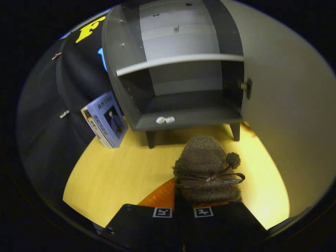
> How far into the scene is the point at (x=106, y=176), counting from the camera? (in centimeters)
34.1 cm
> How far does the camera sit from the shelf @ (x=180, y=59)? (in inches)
9.3 in
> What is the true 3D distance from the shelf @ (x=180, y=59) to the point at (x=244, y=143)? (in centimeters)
35.5 cm
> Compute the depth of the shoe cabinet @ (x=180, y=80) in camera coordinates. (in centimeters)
52.8 cm
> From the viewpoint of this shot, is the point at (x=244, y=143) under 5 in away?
nope
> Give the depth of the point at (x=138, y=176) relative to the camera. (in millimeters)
317 mm
